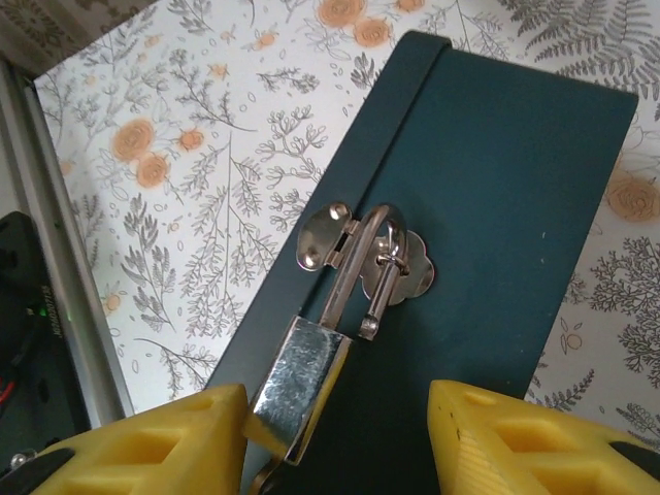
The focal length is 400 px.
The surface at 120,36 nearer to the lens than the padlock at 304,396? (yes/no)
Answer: No
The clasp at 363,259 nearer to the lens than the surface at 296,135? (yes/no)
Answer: Yes
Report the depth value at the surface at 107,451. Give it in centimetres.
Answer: About 6.4 centimetres
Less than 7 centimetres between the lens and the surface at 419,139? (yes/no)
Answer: No
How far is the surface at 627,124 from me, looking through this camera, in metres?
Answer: About 0.115 metres
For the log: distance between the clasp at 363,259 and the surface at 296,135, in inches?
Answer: About 8.5 inches
